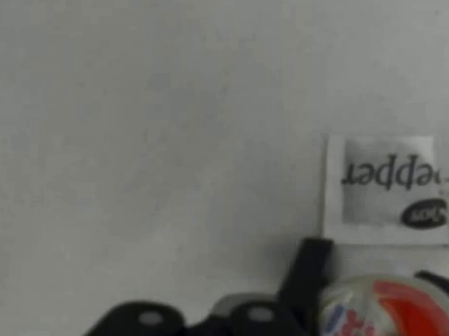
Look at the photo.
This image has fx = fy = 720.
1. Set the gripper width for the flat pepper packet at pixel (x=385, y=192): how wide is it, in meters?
0.028 m.
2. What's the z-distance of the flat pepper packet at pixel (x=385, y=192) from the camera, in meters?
0.167 m.
